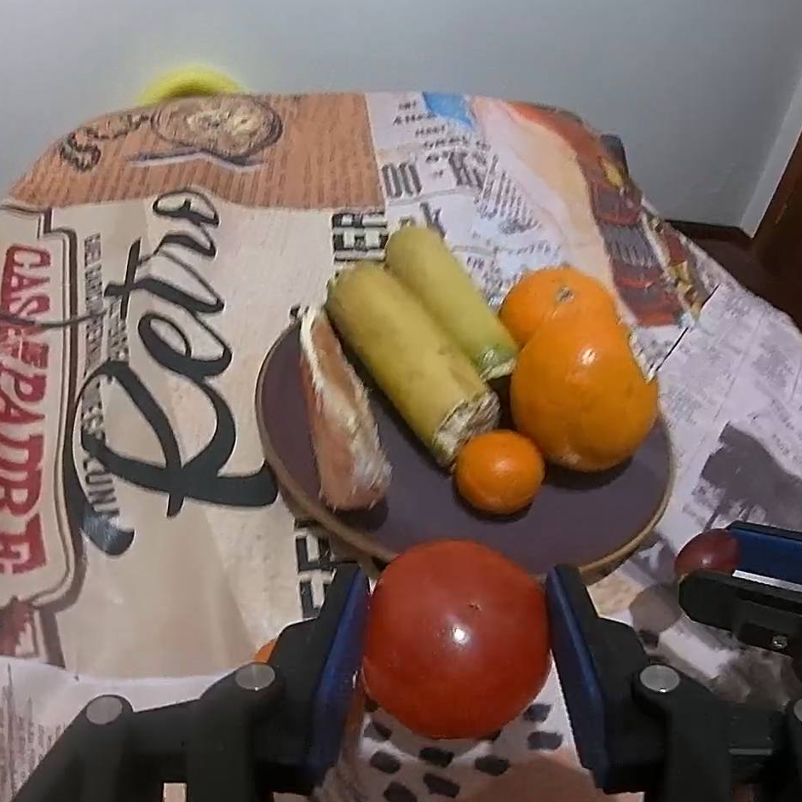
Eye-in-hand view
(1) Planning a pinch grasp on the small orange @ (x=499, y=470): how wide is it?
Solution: 35 mm
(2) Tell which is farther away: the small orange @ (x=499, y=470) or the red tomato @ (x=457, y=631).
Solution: The small orange
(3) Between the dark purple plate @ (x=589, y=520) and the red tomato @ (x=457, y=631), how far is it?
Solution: 126 mm
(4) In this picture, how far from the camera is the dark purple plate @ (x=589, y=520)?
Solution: 215 mm
